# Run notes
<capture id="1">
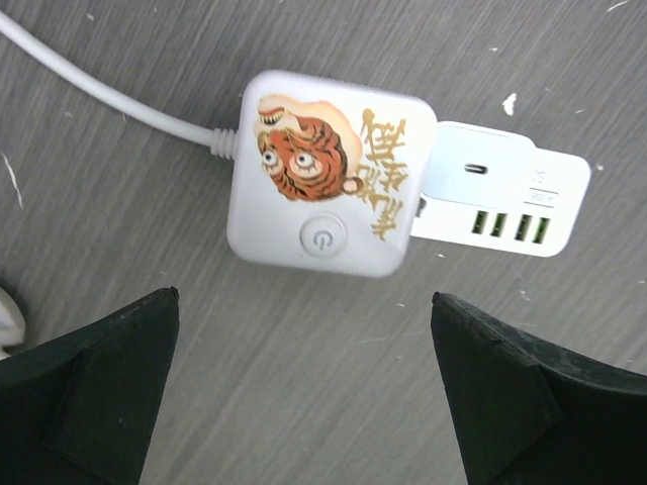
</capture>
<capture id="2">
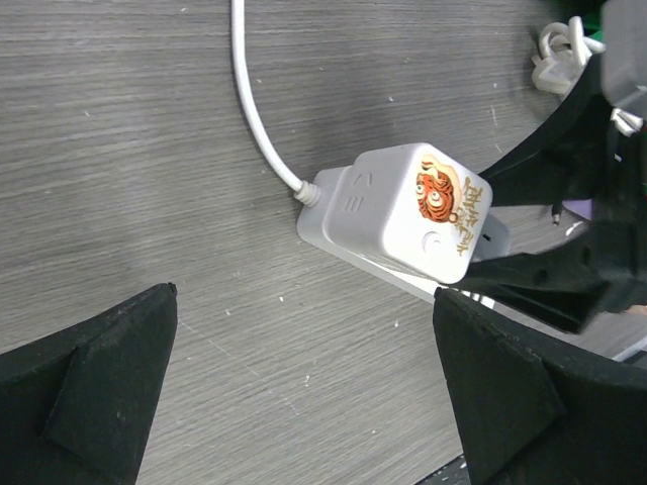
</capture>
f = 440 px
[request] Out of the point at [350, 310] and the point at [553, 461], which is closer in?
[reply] the point at [553, 461]
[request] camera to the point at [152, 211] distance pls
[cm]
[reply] The point at [152, 211] sits about 23.0 cm away.
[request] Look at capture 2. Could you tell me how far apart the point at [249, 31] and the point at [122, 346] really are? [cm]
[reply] They're about 20.9 cm apart.
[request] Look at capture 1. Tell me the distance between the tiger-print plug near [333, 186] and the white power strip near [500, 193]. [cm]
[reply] ~6.4 cm
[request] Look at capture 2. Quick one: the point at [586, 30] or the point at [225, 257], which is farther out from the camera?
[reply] The point at [586, 30] is farther.
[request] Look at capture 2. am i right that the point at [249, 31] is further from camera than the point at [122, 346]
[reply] yes
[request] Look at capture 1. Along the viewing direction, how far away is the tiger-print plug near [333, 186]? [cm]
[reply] The tiger-print plug near [333, 186] sits about 12.5 cm away.
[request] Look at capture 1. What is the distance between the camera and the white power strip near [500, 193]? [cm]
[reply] Somewhere near 15.2 cm.
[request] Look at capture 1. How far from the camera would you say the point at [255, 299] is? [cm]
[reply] Close to 23.2 cm.
